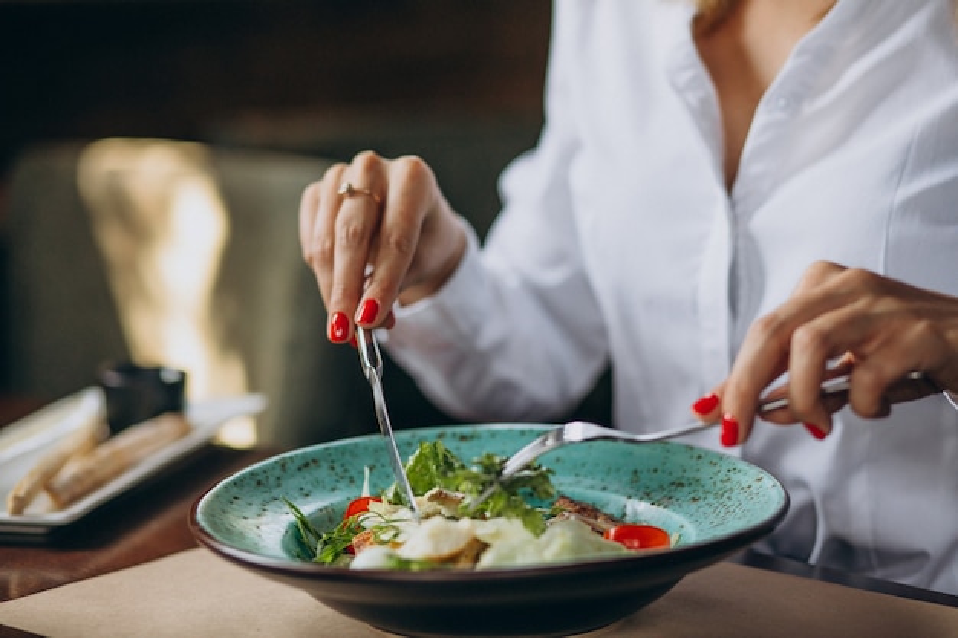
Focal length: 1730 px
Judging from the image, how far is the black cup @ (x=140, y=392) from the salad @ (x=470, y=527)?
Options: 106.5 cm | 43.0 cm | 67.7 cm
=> 43.0 cm
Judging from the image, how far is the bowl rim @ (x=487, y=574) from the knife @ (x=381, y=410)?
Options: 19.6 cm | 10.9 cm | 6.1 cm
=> 19.6 cm
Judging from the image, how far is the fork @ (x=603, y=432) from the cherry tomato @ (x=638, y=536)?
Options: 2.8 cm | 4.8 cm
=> 4.8 cm
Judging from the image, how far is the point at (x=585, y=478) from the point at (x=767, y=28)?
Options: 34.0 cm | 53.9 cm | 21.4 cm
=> 34.0 cm
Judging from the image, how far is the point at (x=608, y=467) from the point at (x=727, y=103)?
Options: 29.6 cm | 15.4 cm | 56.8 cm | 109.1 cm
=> 29.6 cm
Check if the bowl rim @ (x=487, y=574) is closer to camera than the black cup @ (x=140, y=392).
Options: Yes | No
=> Yes
